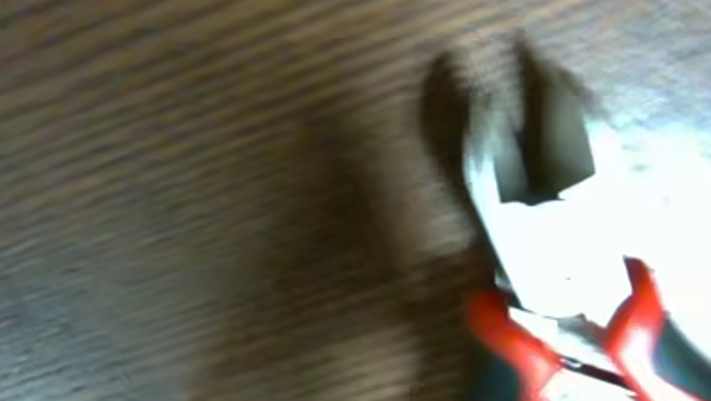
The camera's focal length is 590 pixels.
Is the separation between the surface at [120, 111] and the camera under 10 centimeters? Yep.
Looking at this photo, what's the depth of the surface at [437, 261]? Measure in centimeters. 8.2 centimeters.
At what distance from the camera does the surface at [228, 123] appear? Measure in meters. 0.075 meters.
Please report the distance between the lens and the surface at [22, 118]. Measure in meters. 0.073 meters.
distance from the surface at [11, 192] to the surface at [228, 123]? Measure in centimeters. 3.1 centimeters.
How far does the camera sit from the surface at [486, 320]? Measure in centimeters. 7.8 centimeters.
